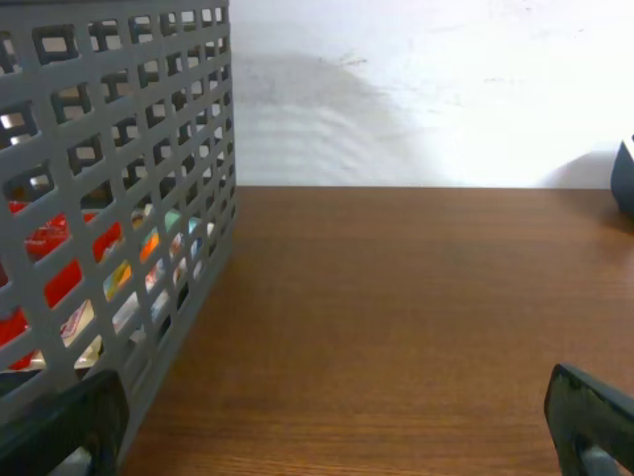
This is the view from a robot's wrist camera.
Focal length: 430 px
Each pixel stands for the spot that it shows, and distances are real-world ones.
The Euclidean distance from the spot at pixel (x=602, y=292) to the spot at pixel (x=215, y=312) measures 14.2 in.
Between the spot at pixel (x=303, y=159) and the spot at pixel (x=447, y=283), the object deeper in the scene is the spot at pixel (x=303, y=159).
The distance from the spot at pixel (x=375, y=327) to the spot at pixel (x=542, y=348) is 5.3 in.
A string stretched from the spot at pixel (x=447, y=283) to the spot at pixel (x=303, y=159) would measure 12.3 in.
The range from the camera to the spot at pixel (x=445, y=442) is 10.5 in.
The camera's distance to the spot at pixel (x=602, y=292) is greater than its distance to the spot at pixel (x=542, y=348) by 2.1 in.
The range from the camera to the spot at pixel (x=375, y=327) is 14.4 in.
